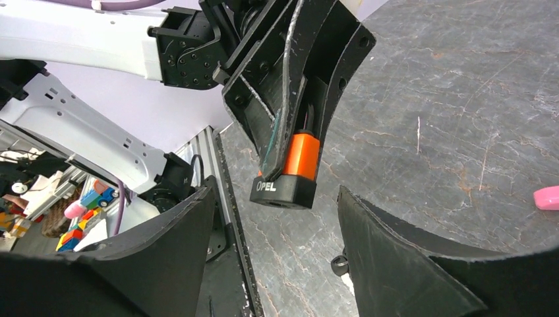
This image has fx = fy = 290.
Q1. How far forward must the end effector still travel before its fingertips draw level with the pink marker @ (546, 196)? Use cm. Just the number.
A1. 6.0

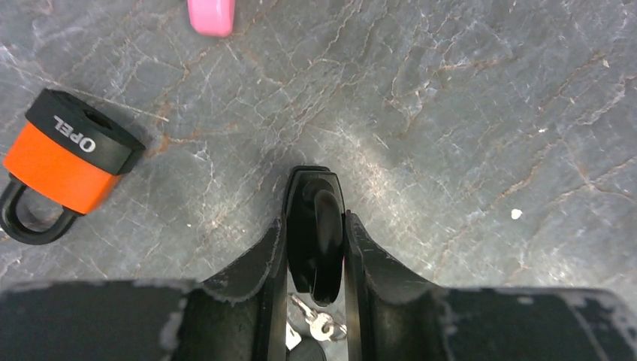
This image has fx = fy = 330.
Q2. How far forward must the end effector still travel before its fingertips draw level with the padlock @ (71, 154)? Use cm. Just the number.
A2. 2.1

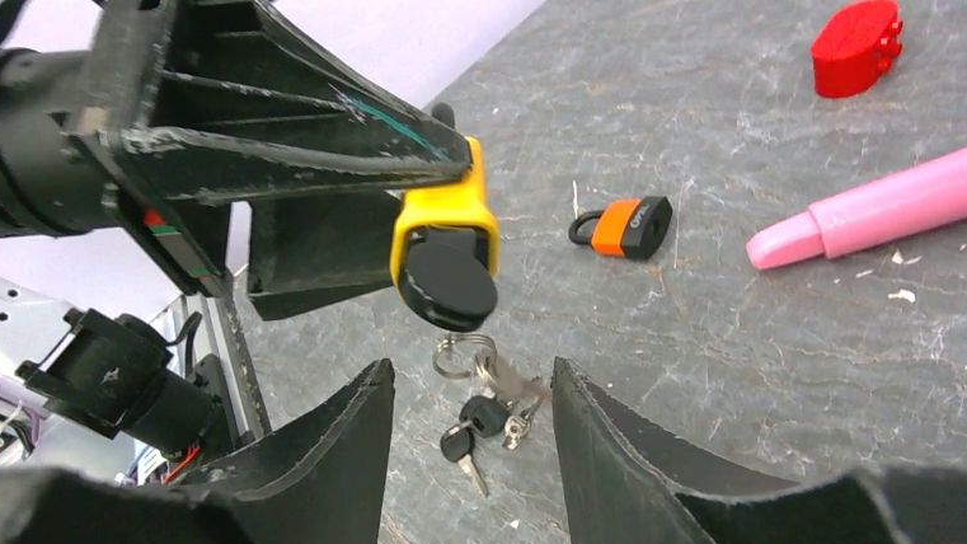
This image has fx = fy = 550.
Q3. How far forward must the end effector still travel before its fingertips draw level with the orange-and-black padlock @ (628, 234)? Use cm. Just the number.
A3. 18.7

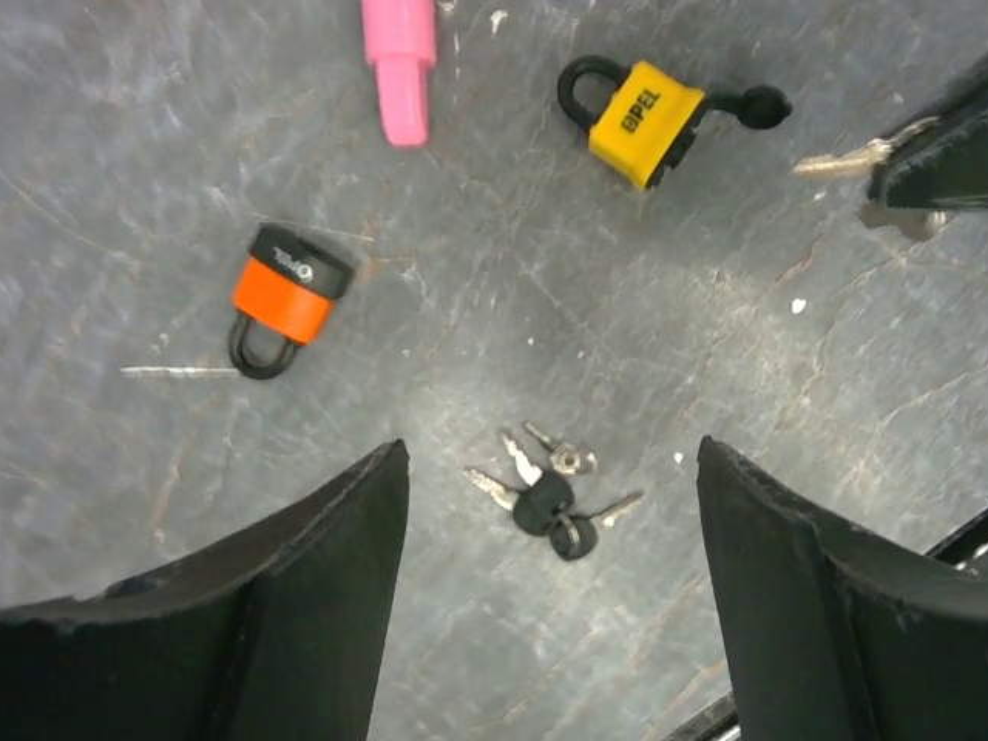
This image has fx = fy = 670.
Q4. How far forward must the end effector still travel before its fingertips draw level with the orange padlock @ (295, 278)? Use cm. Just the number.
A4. 15.0

